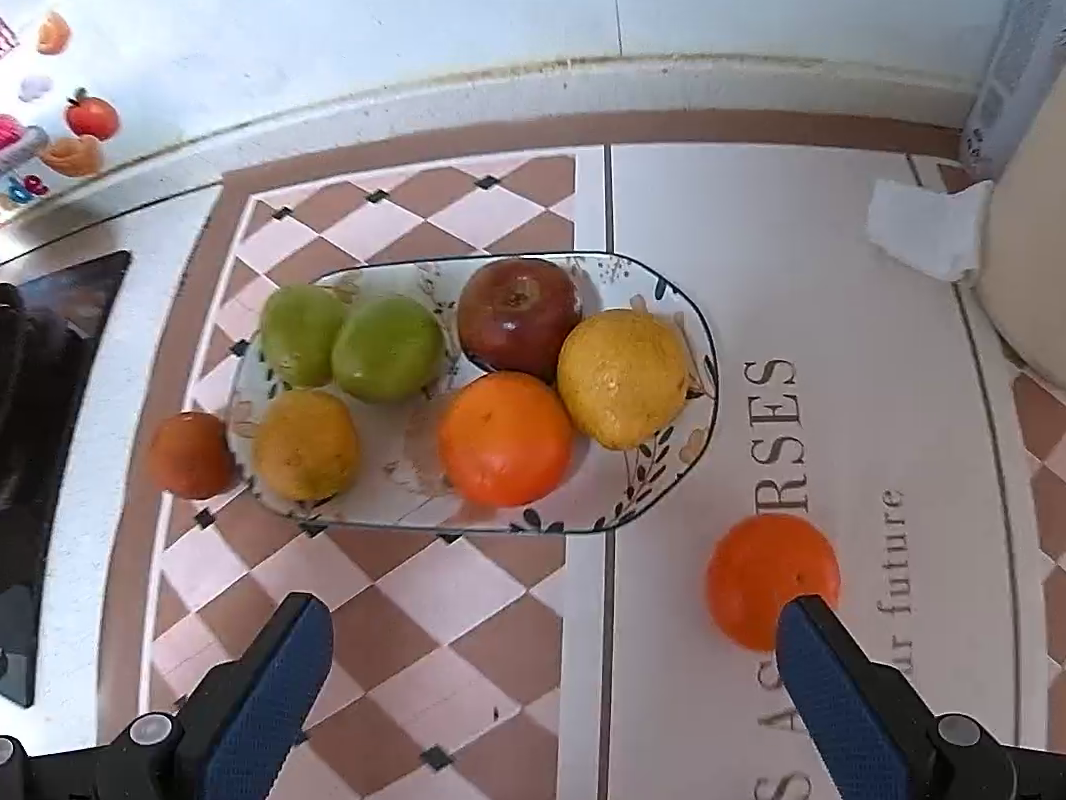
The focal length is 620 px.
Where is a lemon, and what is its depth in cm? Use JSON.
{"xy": [620, 379], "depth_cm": 26.5}
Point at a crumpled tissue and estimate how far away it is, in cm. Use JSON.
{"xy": [920, 229], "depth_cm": 33.3}
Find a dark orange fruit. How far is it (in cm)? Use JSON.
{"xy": [188, 454], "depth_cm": 30.9}
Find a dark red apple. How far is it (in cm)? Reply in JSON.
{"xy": [520, 313], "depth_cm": 28.7}
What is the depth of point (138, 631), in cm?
32.1
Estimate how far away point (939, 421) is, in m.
0.298
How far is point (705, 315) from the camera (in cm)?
34.2
